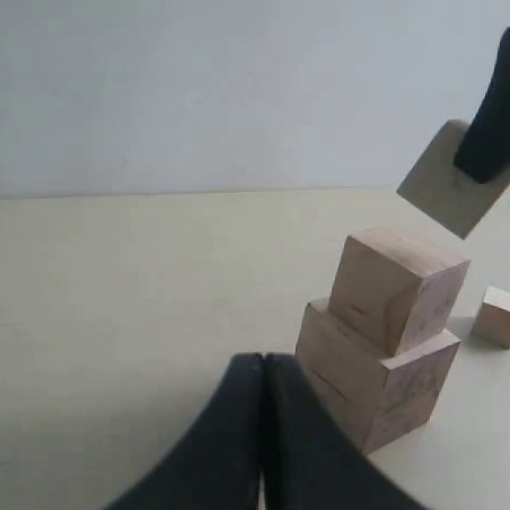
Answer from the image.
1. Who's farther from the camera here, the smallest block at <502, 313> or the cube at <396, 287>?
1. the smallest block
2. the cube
1. the smallest block
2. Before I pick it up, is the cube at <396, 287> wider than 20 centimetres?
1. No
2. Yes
1. No
